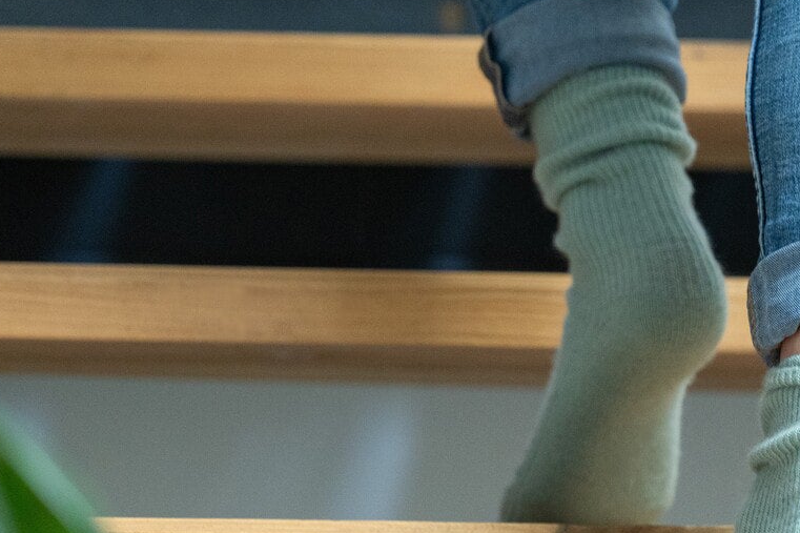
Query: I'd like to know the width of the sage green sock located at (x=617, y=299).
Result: 0.09 meters
